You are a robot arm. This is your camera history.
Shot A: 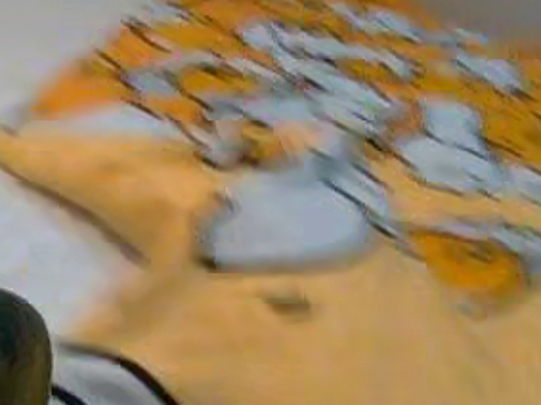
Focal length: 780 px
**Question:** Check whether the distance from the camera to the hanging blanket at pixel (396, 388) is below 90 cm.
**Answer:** Yes

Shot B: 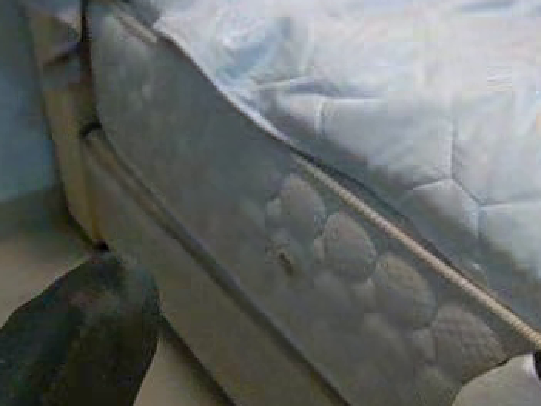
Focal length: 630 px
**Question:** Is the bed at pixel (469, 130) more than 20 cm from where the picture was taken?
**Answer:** Yes

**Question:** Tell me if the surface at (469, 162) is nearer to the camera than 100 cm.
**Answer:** Yes

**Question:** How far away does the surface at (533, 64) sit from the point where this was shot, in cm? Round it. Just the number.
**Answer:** 56

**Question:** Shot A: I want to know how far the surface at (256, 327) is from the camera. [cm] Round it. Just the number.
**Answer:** 39

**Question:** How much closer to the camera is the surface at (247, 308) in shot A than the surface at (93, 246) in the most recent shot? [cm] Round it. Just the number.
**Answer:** 83

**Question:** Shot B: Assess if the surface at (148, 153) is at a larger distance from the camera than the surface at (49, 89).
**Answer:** No

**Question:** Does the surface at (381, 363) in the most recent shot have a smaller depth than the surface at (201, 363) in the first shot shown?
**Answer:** No

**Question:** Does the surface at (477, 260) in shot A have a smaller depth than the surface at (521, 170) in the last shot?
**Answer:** No

